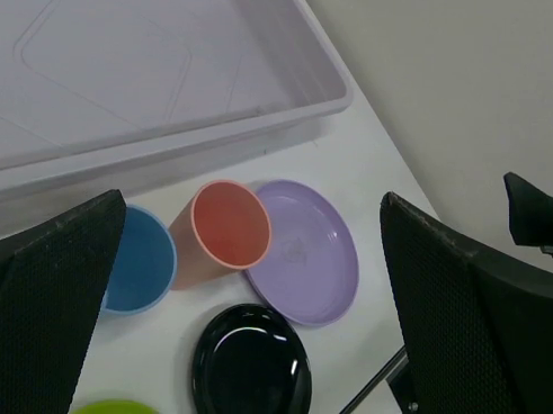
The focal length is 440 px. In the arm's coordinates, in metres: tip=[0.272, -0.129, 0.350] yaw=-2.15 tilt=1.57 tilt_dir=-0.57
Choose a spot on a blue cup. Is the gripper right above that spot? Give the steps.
Blue cup: pixel (145, 262)
Going straight down, the gripper lands at: (34, 378)
Gap right in the image ≈ 0.047 m
Gap up in the image ≈ 0.083 m
Image right, in the arm's axes = (cos(yaw), sin(yaw)) = (cos(-2.15), sin(-2.15)) = (-0.547, -0.837)
Image up, in the arm's axes = (-sin(yaw), cos(yaw)) = (0.837, -0.547)
Move = gap right * image right + gap up * image up = 0.047 * (-0.547, -0.837) + 0.083 * (0.837, -0.547) = (0.044, -0.085) m
Goal = tip + move = (0.272, -0.129) + (0.044, -0.085) = (0.316, -0.214) m
Length of the move = sqrt(0.044^2 + (-0.085)^2) = 0.096 m
Lined up (within 0.02 m)? 0.096 >= 0.02, so no
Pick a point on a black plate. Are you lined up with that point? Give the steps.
Black plate: pixel (250, 366)
Going straight down, the gripper lands at: (34, 378)
Gap right in the image ≈ 0.210 m
Gap up in the image ≈ 0.039 m
Image right, in the arm's axes = (cos(yaw), sin(yaw)) = (cos(-2.15), sin(-2.15)) = (-0.547, -0.837)
Image up, in the arm's axes = (-sin(yaw), cos(yaw)) = (0.837, -0.547)
Move = gap right * image right + gap up * image up = 0.210 * (-0.547, -0.837) + 0.039 * (0.837, -0.547) = (-0.082, -0.197) m
Goal = tip + move = (0.272, -0.129) + (-0.082, -0.197) = (0.190, -0.326) m
Length of the move = sqrt((-0.082)^2 + (-0.197)^2) = 0.213 m
Lined up (within 0.02 m)? 0.213 >= 0.02, so no
